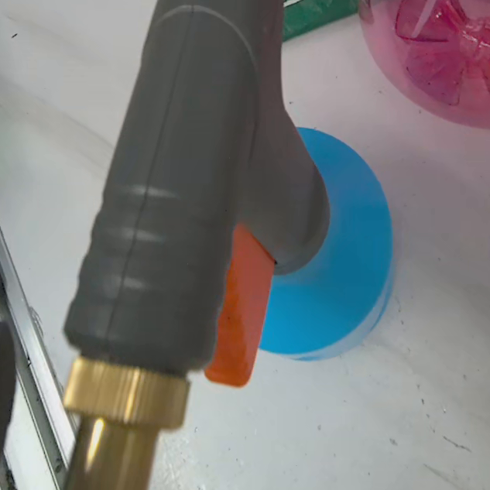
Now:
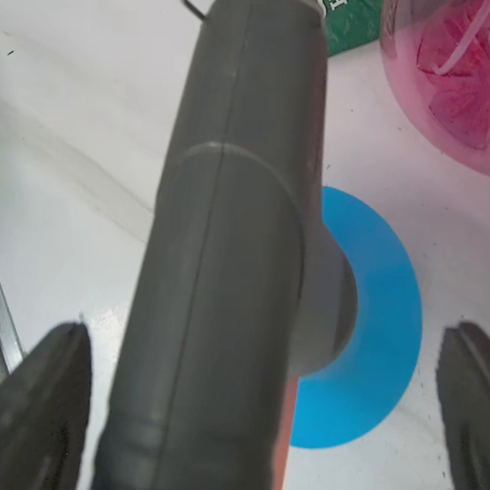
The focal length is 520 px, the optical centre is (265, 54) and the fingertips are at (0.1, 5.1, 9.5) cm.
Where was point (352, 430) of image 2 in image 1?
[325, 338]
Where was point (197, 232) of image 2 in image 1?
[173, 69]
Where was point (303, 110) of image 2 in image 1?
out of view
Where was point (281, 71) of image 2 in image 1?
out of view
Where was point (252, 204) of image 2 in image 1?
[216, 48]
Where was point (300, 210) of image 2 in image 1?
[257, 61]
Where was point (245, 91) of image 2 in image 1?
out of view
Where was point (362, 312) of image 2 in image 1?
[334, 227]
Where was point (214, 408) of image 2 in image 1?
[184, 191]
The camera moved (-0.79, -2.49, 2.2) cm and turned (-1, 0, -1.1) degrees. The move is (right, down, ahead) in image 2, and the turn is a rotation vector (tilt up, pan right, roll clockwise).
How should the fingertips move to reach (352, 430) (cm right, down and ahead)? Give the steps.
Same point in image 1: (325, 338)
Lens distortion: small
With the camera's turn undone = (325, 338) rotated by (1, 0, 1.1) degrees = (319, 327)
Parallax in y = 327 - 430 = -103 px
Pixels from centre = 327 - 54 = 273 px
Depth = (focal length * move down - pixels from centre * move ahead) / parallax = (520 * (-2.49) - 273 * 2.2) / (-103) = (-1294.8 - 600.6) / (-103) = -1895.4 / (-103) = 18.4 cm
Right of the camera: about 3.1 cm
Down from the camera: about 12.5 cm
From the fingertips = (right, down, depth) - fingertips = (3.1, 12.5, 18.4) - (0.1, 5.1, 9.5) = (3.0, 7.4, 8.9) cm
Between the fingers? no
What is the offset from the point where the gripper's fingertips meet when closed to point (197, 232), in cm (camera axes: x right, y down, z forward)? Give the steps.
Same point in image 1: (173, 69)
Lens distortion: small
With the camera's turn undone = (173, 69) rotated by (1, 0, 1.1) degrees = (173, 58)
Parallax in y = 58 - 232 = -174 px
Pixels from centre = 58 - 54 = 4 px
Depth = (focal length * move down - pixels from centre * move ahead) / parallax = (520 * (-2.49) - 4 * 2.2) / (-174) = (-1294.8 - 8.8) / (-174) = -1303.6 / (-174) = 7.5 cm
Right of the camera: about -1.0 cm
Down from the camera: about 2.4 cm
From the fingertips = (right, down, depth) - fingertips = (-1.0, 2.4, 7.5) - (0.1, 5.1, 9.5) = (-1.1, -2.7, -2.0) cm
Between the fingers? no
